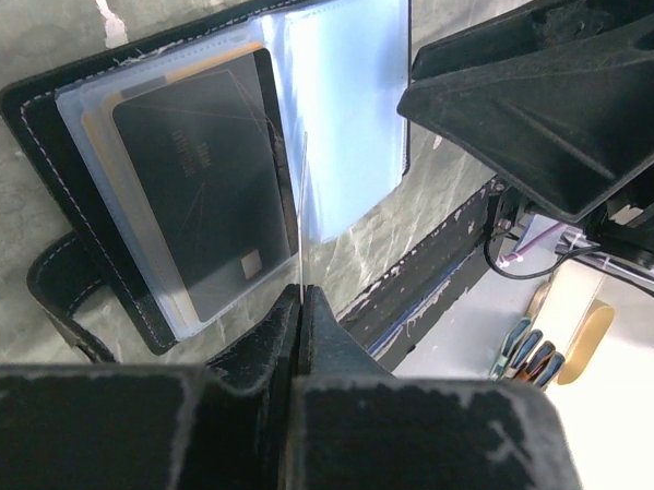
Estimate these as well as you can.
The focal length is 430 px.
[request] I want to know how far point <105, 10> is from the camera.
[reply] 105 mm
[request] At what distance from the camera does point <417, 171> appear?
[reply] 260 mm
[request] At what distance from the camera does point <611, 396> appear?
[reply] 878 mm
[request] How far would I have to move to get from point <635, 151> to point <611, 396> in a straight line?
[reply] 946 mm
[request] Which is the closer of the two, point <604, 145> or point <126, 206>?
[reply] point <126, 206>
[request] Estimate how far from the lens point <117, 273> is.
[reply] 130 mm
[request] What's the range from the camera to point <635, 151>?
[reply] 142 mm
